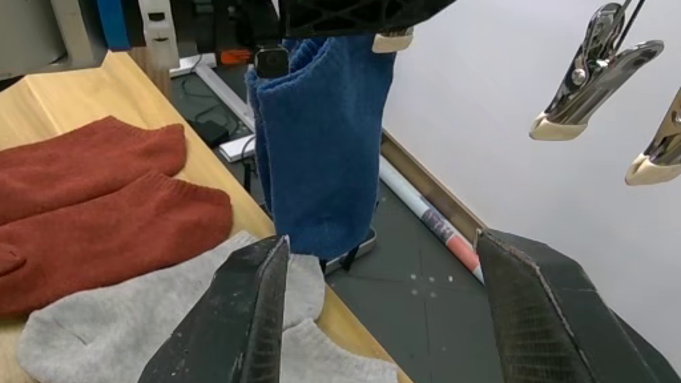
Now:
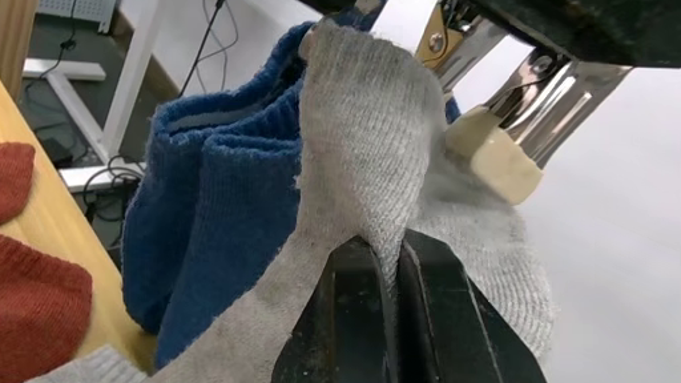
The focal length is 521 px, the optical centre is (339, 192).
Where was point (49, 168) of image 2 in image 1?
[195, 136]
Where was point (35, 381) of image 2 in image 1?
[207, 252]
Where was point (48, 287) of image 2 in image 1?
[206, 204]
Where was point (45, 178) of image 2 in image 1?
[194, 143]
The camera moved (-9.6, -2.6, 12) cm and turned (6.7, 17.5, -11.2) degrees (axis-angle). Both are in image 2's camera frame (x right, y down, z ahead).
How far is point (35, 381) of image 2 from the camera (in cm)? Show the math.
Same point in image 1: (207, 252)
Lens distortion: small
Without the rotation = (207, 252) rotated by (-6.7, -17.5, 11.2) degrees = (-5, 279)
Shift in y = 279 - 381 = -102 px
Pixels from centre = 279 - 192 = 87 px
Depth = (focal length × move down - pixels from centre × move ahead) / shift = (521 × (-2.6) - 87 × 12) / (-102) = (-1354.6 - 1044) / (-102) = -2398.6 / (-102) = 23.5 cm
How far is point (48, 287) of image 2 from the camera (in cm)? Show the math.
Same point in image 1: (206, 204)
Lens distortion: small
Without the rotation = (206, 204) rotated by (-6.7, -17.5, 11.2) degrees = (9, 224)
Shift in y = 224 - 287 = -63 px
Pixels from centre = 224 - 192 = 32 px
Depth = (focal length × move down - pixels from centre × move ahead) / shift = (521 × (-2.6) - 32 × 12) / (-63) = (-1354.6 - 384) / (-63) = -1738.6 / (-63) = 27.6 cm
